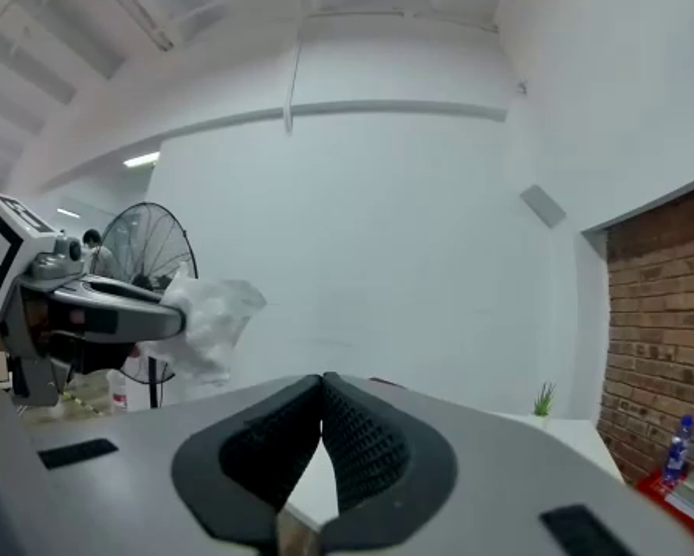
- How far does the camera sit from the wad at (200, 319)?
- Maybe 0.18 m.
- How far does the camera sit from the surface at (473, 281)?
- Maybe 1.13 m.
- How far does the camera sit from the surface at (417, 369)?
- Maybe 1.11 m.
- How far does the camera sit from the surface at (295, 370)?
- Maybe 1.16 m.
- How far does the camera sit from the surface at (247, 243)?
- Maybe 1.24 m.
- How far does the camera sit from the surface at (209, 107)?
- Maybe 1.29 m.
